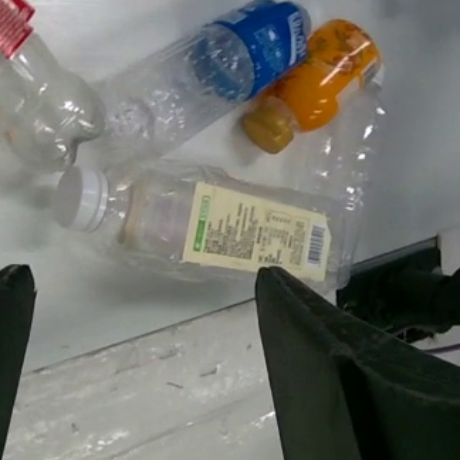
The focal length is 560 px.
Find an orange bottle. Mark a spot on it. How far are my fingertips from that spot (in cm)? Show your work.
Where the fingertips would meet: pixel (142, 275), depth ≈ 14.9 cm
Orange bottle: pixel (341, 66), depth ≈ 44.4 cm
Forward = object depth − fingertip depth = 44.4 − 14.9 = 29.5 cm
Right of the fingertips ≈ 14.8 cm
Down from the fingertips ≈ -13.6 cm
Total distance = √(forward² + right² + down²) = √(29.5² + 14.8² + (-13.6)²) = 35.7 cm
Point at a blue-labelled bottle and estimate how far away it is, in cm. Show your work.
Pixel: (183, 87)
Edges: (180, 42), (221, 115)
Apparent size = √((221 − 180)² + (115 − 42)²) = 84 px
Real size ≈ 6.4 cm
Distance from the camera = focal length × real size / apparent size = 560 × 6.4 / 84 = 42.7 cm
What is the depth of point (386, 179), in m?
0.61
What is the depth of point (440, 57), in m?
0.65
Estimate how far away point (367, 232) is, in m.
0.59
